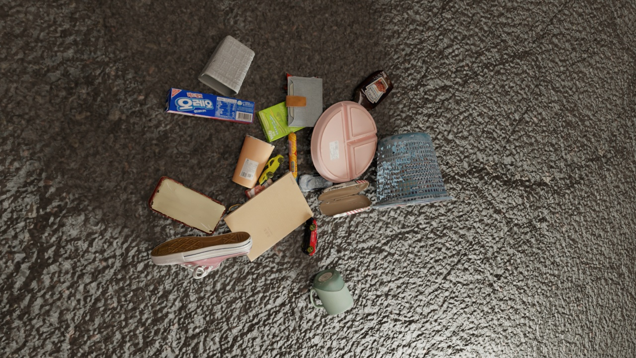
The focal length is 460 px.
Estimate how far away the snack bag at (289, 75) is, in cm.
122.3
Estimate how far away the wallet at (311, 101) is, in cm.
119.6
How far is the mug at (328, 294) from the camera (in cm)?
128.6
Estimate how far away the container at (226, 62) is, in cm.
110.3
